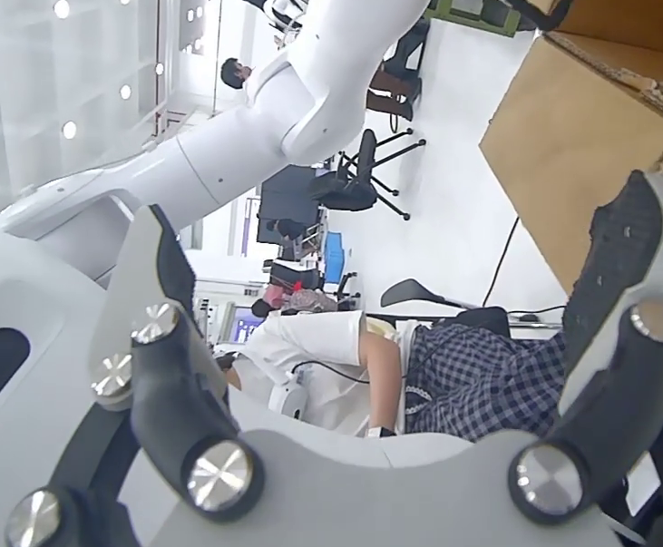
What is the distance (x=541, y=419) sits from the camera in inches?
30.95

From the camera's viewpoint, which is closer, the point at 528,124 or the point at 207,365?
the point at 207,365

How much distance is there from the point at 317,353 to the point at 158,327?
3.247ft

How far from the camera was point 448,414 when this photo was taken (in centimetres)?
89.6

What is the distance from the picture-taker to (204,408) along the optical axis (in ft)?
0.259

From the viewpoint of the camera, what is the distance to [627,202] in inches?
3.32

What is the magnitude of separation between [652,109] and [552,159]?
87 mm

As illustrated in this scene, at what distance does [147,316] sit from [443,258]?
8.435 feet

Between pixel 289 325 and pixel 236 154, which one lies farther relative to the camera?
pixel 289 325

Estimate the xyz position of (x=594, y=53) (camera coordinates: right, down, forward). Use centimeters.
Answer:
(19.3, -15.9, 27.2)

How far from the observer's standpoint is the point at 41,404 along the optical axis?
0.264 meters

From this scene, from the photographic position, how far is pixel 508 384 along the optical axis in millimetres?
830

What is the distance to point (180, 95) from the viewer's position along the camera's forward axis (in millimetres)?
6197

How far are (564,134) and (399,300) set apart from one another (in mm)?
923

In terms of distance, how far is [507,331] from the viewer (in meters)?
1.016

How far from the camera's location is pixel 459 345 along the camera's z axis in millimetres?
995

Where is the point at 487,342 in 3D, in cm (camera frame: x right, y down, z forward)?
(33.7, 15.7, 96.4)

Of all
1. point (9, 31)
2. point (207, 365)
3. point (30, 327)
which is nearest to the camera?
point (207, 365)

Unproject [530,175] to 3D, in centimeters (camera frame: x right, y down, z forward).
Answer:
(15.7, -7.5, 32.5)

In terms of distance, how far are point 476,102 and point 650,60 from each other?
7.182 ft

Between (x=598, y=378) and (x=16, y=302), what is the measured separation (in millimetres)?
309

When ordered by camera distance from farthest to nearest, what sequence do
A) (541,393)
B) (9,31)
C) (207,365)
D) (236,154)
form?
(9,31), (541,393), (236,154), (207,365)
